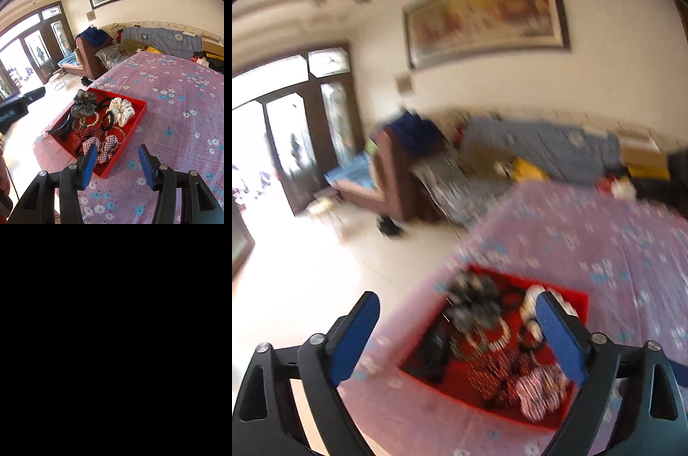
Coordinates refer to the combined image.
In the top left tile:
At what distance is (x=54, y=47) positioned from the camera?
102.09 inches

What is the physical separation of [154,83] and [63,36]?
12.235 ft

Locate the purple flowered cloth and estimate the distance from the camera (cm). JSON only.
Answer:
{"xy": [179, 120], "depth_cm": 26.8}

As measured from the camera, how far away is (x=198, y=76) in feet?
1.257

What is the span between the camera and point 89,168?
8.5cm

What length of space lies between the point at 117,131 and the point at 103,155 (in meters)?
0.091

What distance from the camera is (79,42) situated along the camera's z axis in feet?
4.749

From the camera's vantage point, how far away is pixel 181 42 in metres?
1.020

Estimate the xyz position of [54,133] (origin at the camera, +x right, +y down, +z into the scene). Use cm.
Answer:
(-17.5, 6.0, 28.1)

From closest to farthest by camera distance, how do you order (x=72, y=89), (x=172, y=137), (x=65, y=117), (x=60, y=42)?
(x=172, y=137) < (x=65, y=117) < (x=72, y=89) < (x=60, y=42)

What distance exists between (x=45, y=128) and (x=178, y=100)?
0.516 metres

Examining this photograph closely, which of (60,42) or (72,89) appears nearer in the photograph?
(72,89)

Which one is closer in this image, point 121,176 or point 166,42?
point 121,176

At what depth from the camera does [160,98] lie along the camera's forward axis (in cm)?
34.0

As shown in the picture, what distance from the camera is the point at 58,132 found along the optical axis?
0.291 m

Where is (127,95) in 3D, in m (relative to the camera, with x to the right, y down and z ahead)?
(0.056, -0.062, 0.386)

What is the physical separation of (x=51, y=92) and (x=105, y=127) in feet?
8.400

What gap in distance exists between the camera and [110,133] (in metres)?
0.291
